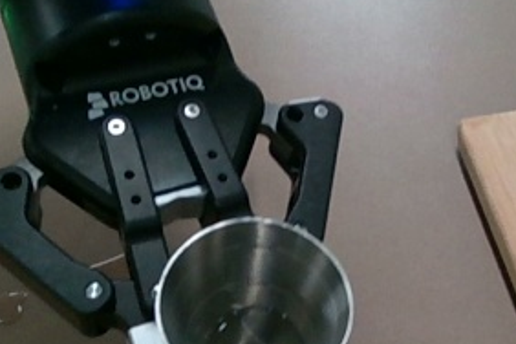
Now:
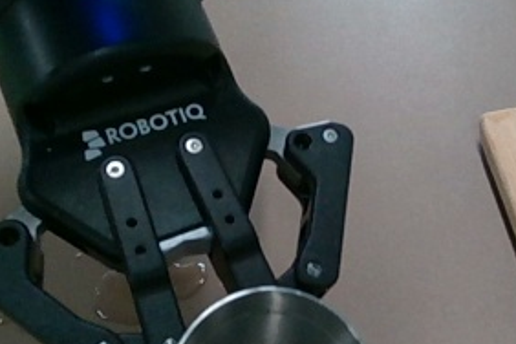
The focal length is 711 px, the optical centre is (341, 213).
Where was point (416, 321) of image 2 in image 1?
[394, 312]
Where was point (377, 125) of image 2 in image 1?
[359, 132]
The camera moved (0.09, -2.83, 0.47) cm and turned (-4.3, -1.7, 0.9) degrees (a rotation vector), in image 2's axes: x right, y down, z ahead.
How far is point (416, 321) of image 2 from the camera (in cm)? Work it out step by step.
Same point in image 1: (394, 312)
Lens distortion: small
With the camera's turn undone = (394, 312) rotated by (4.3, 1.7, -0.9) degrees = (416, 257)
Disparity in y = 257 - 321 = -64 px
Pixels from centre = 257 - 213 = 44 px
Depth = (focal length · move down - pixels from centre · move ahead) / disparity = (711 · (-2.83) - 44 · 0.47) / (-64) = (-2012.13 - 20.68) / (-64) = -2032.81 / (-64) = 31.8 cm
